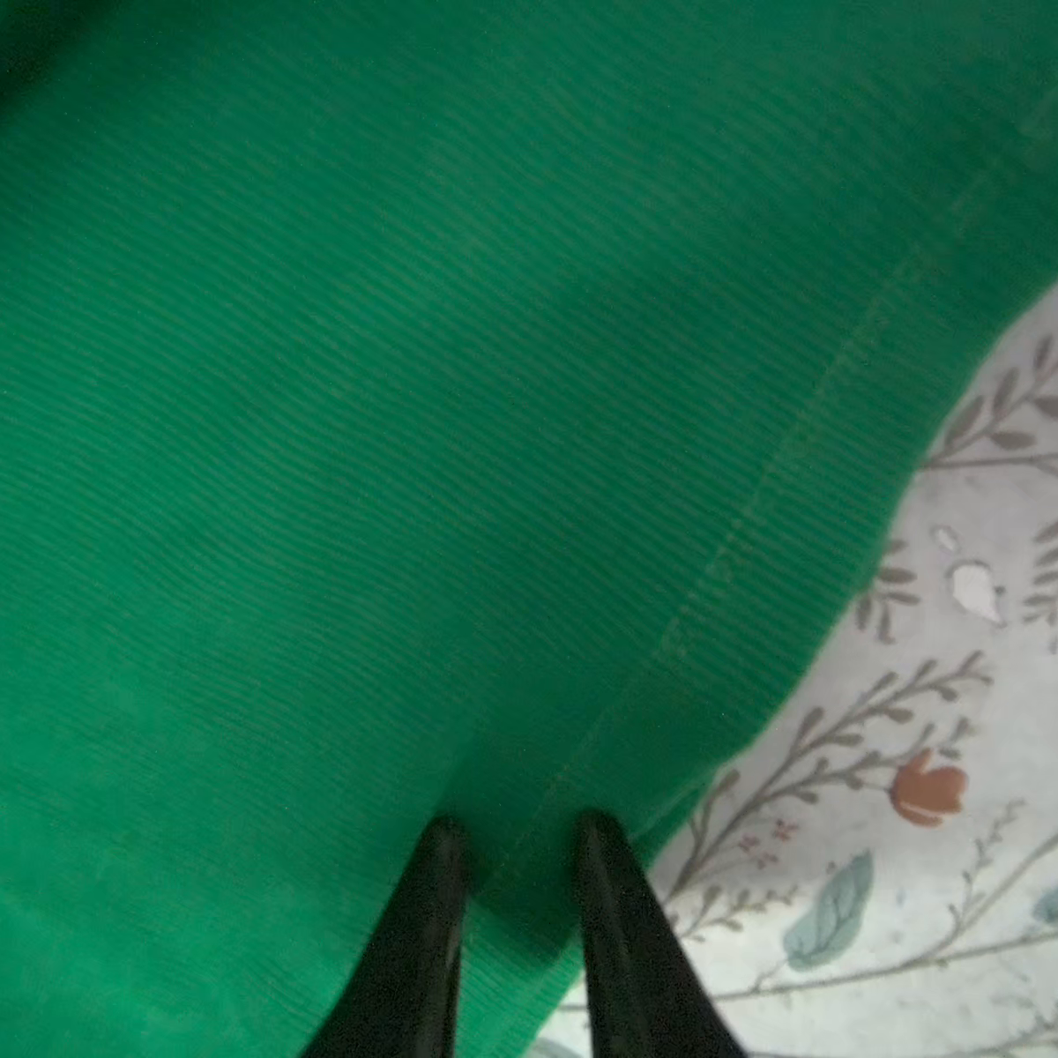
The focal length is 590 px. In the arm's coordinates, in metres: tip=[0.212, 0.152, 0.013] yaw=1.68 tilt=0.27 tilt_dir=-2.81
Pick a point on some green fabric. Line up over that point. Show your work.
Green fabric: pixel (309, 468)
Going straight down, the gripper lands at: (518, 852)
Offset right in the image ≈ -0.029 m
Offset up in the image ≈ 0.057 m
Image right, in the arm's axes = (cos(yaw), sin(yaw)) = (cos(1.68), sin(1.68)) = (-0.109, 0.994)
Image up, in the arm's axes = (-sin(yaw), cos(yaw)) = (-0.994, -0.109)
Move = offset right · image right + offset up · image up = -0.029 · (-0.109, 0.994) + 0.057 · (-0.994, -0.109) = (-0.053, -0.035) m
Goal = tip + move = (0.212, 0.152) + (-0.053, -0.035) = (0.159, 0.117) m
Length of the move = √((-0.053)² + (-0.035)²) = 0.064 m
Lined up before moving (within 0.02 m)? 0.064 ≥ 0.02, so no
